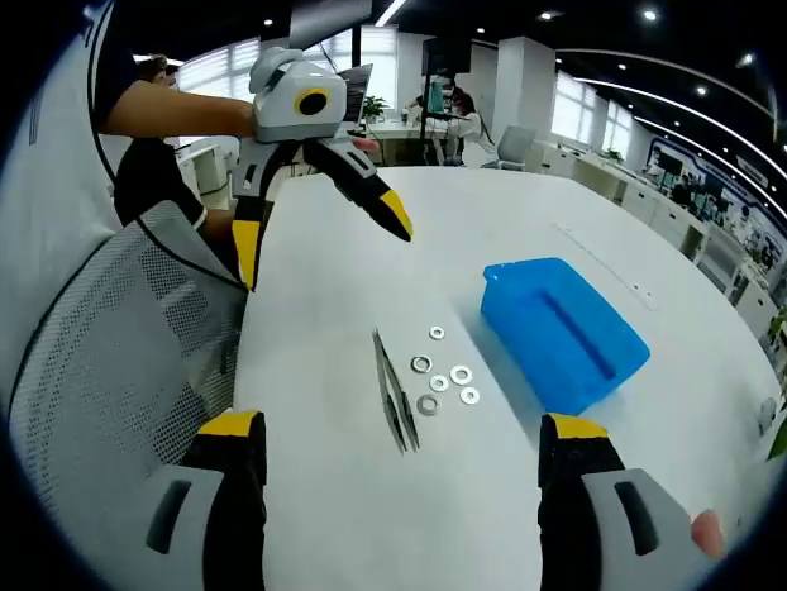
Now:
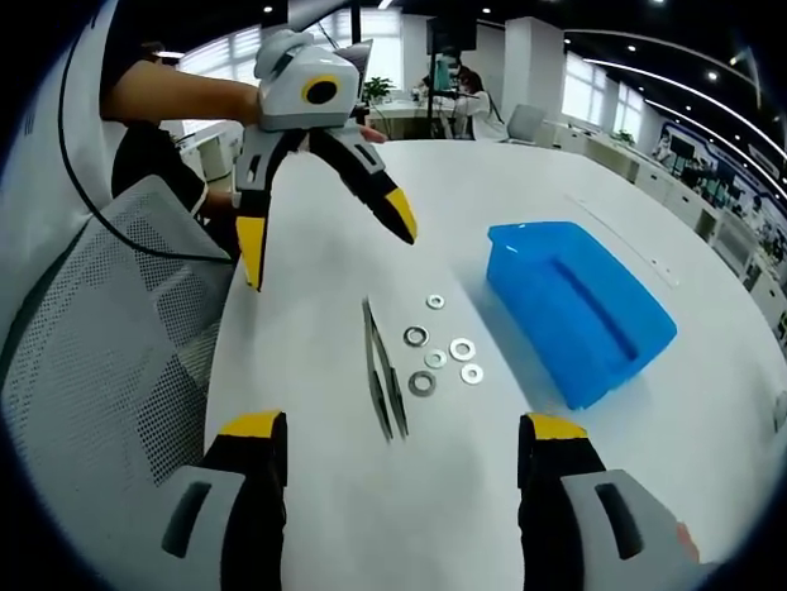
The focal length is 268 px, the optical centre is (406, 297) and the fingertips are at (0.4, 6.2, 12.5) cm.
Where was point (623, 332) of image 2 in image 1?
[602, 355]
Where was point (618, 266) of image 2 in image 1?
[598, 298]
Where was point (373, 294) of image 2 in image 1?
[382, 325]
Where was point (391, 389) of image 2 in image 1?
[403, 410]
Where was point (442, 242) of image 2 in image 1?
[441, 274]
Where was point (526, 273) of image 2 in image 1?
[517, 307]
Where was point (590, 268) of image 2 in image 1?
[573, 300]
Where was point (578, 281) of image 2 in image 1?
[563, 311]
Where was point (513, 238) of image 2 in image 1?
[505, 276]
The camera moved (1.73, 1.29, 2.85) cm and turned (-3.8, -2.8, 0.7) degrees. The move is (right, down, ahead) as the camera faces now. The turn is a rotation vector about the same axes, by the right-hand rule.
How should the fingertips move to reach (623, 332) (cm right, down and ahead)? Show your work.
In image 1: (602, 355)
Lens distortion: too large to triangulate
Depth by eye ≈ 19.4 cm
Right of the camera ≈ 20.9 cm
Down from the camera ≈ 3.4 cm
From the fingertips = (right, down, depth) - fingertips = (20.9, 3.4, 19.4) - (0.4, 6.2, 12.5) = (20.5, -2.8, 6.9) cm
Between the fingers? no
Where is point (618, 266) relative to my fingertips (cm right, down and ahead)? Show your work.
In image 1: (598, 298)
Lens distortion: too large to triangulate
Depth by eye ≈ 19.5 cm
Right of the camera ≈ 20.1 cm
Down from the camera ≈ -2.9 cm
From the fingertips = (right, down, depth) - fingertips = (20.1, -2.9, 19.5) - (0.4, 6.2, 12.5) = (19.7, -9.1, 7.0) cm
Between the fingers? no
